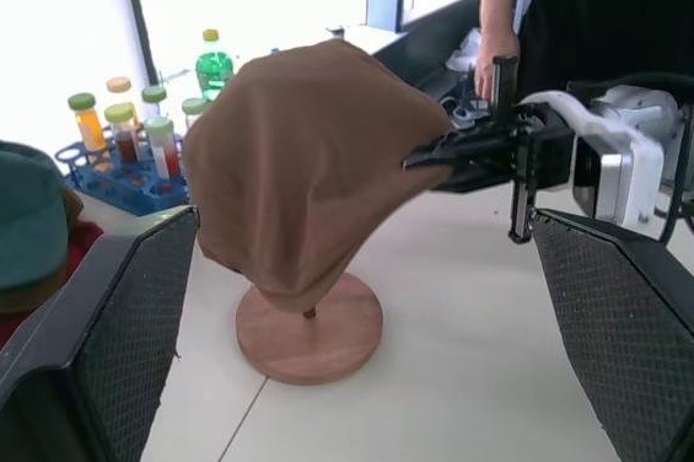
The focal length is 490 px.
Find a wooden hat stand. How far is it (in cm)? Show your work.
Position in the image: (316, 347)
Opposite edges: (239, 342), (382, 321)
Apparent span = √((382 − 239)² + (342 − 321)²) = 145 px
Physical span ≈ 13.3 cm
Depth = focal length × physical span ÷ apparent span = 490 × 13.3 ÷ 145 = 44.9 cm
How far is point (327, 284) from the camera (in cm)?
31.5
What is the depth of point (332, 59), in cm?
31.4
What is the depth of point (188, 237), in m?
0.097
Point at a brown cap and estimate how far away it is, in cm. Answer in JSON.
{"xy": [294, 156], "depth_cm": 29.9}
